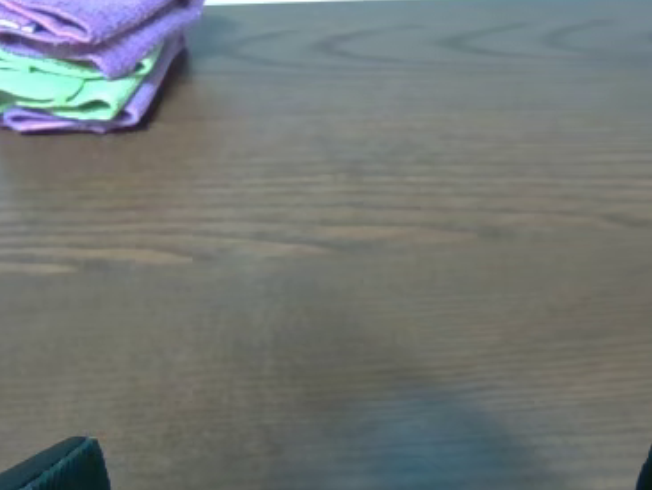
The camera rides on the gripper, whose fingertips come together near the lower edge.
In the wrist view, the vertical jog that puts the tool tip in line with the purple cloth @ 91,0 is 0.063 meters up.
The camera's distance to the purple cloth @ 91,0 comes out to 0.362 meters.
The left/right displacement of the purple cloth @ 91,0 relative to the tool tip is 0.175 meters to the left.
